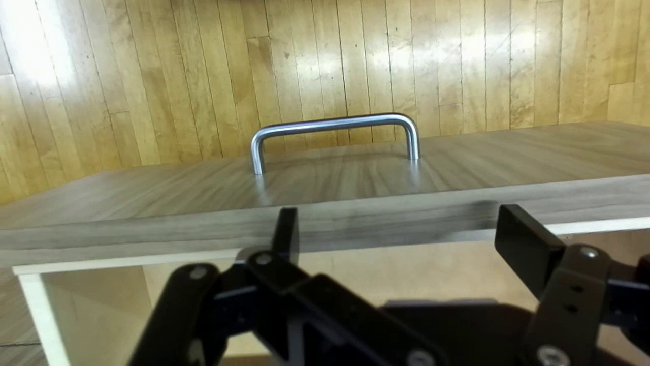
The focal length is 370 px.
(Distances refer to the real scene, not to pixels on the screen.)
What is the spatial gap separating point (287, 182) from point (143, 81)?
0.915m

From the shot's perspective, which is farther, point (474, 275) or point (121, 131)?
point (121, 131)

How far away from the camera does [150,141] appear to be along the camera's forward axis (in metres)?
0.997

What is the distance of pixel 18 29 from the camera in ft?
3.120

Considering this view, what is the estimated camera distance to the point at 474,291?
0.956 feet

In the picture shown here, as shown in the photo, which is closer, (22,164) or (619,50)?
(619,50)

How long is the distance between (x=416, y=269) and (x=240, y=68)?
0.793 meters

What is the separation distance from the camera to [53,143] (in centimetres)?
101.5

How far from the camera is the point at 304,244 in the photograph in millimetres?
173

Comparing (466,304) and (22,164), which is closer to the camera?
(466,304)

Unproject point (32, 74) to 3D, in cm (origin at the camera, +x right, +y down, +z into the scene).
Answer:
(-77.2, -28.3, 97.7)

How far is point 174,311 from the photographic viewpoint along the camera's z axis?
93 millimetres

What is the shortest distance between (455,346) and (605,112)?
107.1 centimetres

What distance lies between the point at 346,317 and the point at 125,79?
1066 millimetres

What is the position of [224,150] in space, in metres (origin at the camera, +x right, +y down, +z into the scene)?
(-0.275, -0.086, 0.990)

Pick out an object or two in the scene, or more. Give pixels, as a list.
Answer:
- metal handle [335, 123]

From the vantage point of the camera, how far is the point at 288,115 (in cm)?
95.8

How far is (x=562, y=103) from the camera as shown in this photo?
2.989 feet
